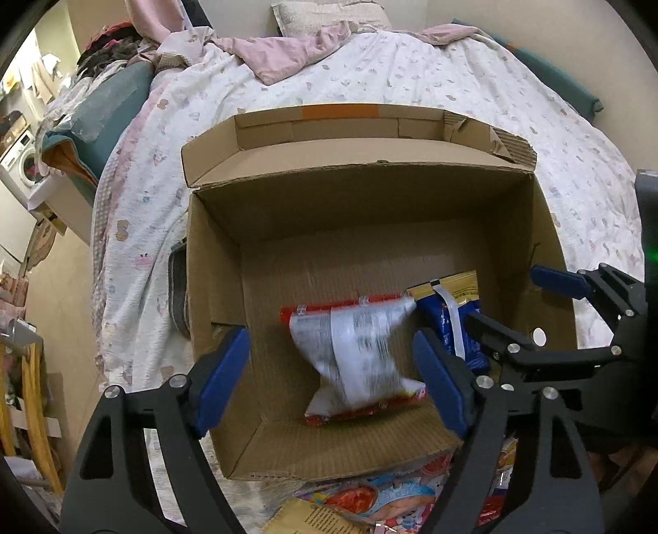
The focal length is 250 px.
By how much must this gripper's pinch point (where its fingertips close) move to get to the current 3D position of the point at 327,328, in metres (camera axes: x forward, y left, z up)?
(0.044, 0.002, -0.011)

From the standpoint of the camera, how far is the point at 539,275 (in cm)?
15.1

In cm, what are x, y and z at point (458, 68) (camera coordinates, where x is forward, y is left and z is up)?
(60.2, -44.7, 68.3)

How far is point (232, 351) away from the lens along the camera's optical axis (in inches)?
3.69

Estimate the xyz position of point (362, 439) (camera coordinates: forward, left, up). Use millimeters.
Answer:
(145, -22, -122)

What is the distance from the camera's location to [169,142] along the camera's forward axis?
0.998 feet

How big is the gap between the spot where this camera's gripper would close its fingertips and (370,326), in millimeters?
48

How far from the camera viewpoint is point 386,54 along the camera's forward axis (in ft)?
1.719

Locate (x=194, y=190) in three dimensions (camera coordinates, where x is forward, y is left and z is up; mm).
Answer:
(140, 86, 46)

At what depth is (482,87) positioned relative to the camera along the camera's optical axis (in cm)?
52.8

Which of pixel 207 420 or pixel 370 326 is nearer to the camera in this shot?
pixel 207 420

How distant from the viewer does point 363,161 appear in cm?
15.1

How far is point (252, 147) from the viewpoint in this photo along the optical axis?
0.283 metres

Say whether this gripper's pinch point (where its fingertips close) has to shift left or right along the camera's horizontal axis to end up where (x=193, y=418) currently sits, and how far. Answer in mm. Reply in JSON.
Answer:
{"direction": "left", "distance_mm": 42}

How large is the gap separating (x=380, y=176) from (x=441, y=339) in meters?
0.140

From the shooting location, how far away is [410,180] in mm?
170

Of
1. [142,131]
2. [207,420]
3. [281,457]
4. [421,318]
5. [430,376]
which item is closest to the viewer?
[207,420]

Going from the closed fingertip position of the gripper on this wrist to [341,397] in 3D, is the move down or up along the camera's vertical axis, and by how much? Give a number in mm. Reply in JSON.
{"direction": "down", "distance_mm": 60}

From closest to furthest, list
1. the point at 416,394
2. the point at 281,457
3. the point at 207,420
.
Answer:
1. the point at 207,420
2. the point at 281,457
3. the point at 416,394

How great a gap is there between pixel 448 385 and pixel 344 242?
0.603ft

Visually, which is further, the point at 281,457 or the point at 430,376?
the point at 281,457

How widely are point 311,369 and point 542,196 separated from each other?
258 millimetres

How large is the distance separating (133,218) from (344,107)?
0.305 m

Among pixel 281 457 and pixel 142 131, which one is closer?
pixel 281 457

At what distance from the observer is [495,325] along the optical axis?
118 mm

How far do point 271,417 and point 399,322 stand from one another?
142 millimetres

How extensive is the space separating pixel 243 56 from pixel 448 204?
68.1 centimetres
